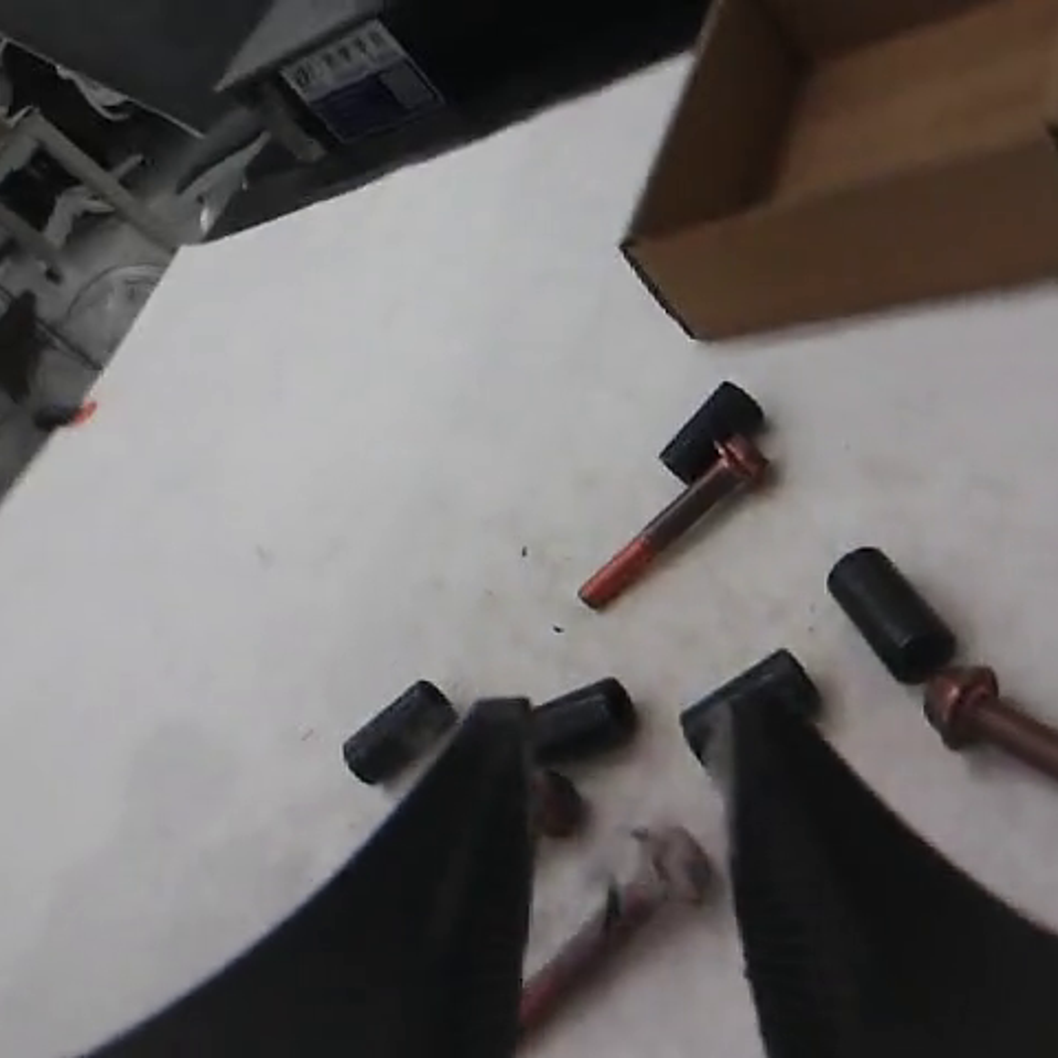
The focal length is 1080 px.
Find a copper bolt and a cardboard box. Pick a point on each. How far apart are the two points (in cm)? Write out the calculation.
Copper bolt: pixel (741, 463), depth ≈ 32.5 cm
Cardboard box: pixel (865, 153), depth ≈ 39.9 cm
Offset across the image ≈ 12.7 cm
Depth offset = 39.9 - 32.5 = 7.4 cm
Total distance = sqrt(offset across the image^2 + depth offset^2) = sqrt(12.7^2 + 7.4^2) = 14.7 cm
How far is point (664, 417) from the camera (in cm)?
36.9
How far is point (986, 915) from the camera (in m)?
0.079
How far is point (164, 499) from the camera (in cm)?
50.3
